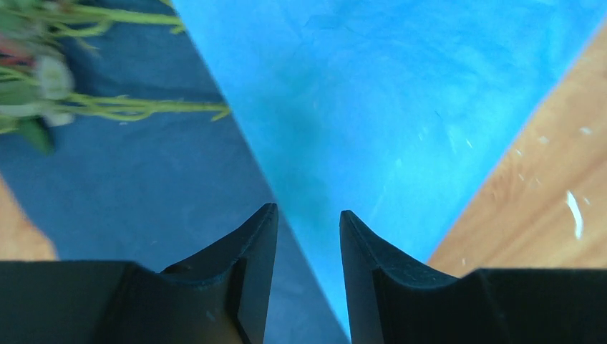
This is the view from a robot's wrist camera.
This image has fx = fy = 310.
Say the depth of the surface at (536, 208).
19.9 centimeters
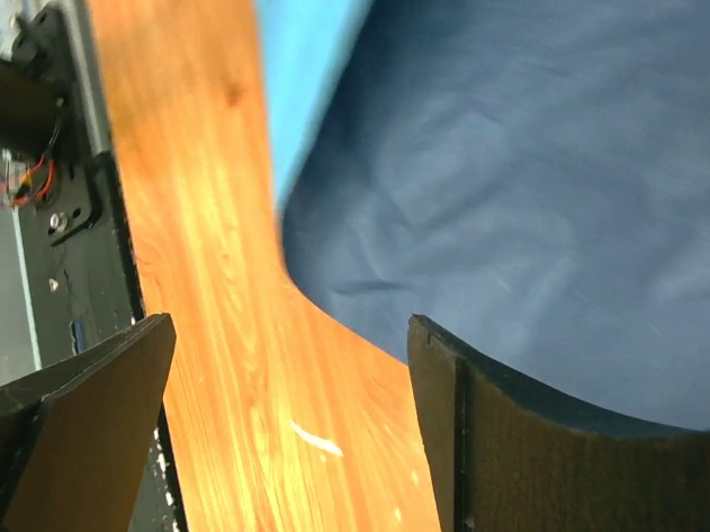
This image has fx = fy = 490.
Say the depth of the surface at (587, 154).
20.8 centimeters
